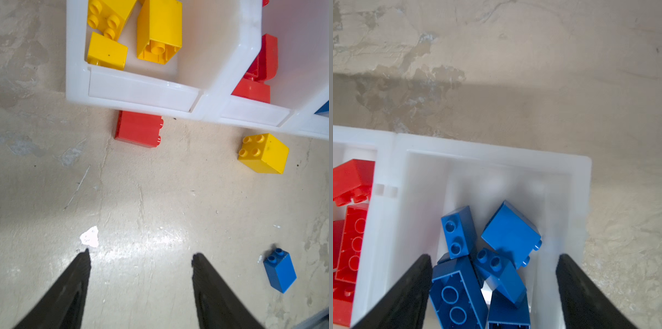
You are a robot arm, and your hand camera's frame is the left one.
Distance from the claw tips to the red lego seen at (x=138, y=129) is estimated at one hundred four millimetres.
